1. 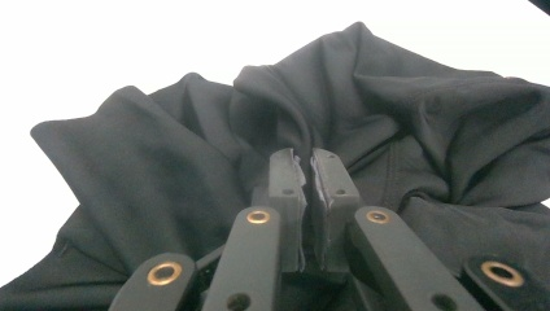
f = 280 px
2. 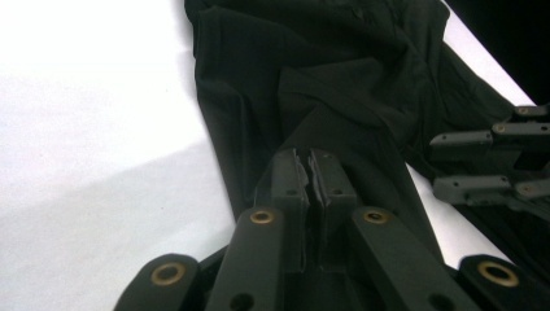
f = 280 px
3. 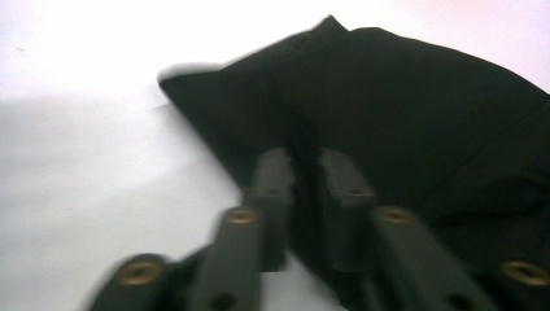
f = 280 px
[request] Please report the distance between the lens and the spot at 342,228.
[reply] approximately 7.6 centimeters
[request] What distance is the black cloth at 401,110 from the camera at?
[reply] approximately 15.7 centimeters
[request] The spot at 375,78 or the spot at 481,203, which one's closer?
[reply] the spot at 481,203
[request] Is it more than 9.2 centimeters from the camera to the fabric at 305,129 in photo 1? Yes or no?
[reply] yes
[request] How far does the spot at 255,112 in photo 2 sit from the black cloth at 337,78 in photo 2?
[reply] approximately 7.7 centimeters
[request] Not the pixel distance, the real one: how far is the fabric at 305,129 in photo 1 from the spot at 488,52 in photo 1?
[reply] approximately 27.1 centimeters
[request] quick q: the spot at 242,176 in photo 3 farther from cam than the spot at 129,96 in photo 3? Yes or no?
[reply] no
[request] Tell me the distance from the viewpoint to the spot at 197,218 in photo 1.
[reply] approximately 12.1 centimeters
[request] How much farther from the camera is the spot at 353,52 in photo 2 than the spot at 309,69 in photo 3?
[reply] 6.1 centimeters
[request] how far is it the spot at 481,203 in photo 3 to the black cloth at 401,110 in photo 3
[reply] approximately 6.1 centimeters
